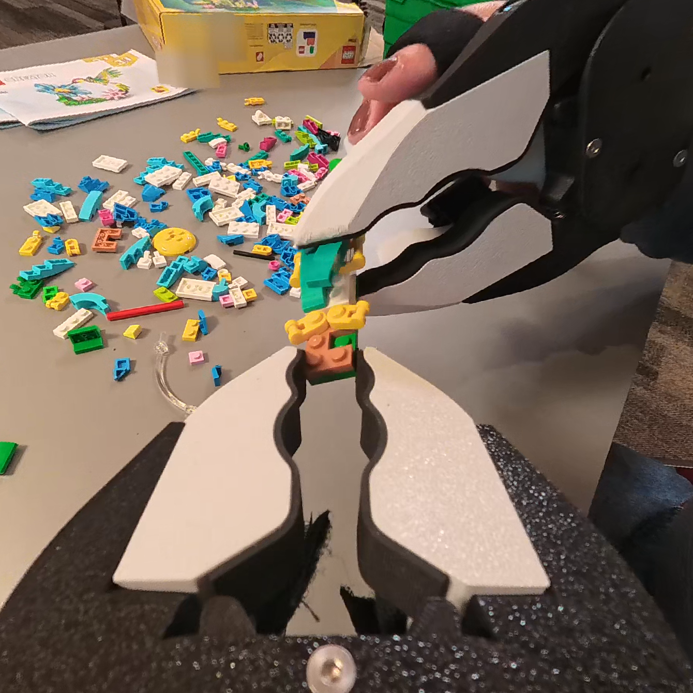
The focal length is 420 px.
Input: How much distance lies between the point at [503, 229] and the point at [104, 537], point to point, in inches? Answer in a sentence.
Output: They're about 6 inches apart.
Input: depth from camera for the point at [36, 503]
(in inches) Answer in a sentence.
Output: Its depth is about 7 inches.
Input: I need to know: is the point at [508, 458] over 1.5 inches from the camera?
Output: yes
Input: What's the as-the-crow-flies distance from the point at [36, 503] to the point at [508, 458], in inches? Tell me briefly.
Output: Somewhere around 8 inches.
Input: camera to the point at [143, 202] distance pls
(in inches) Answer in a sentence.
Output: The depth is 14 inches.
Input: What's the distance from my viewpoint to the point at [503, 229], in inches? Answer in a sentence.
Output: The point at [503, 229] sits about 6 inches away.
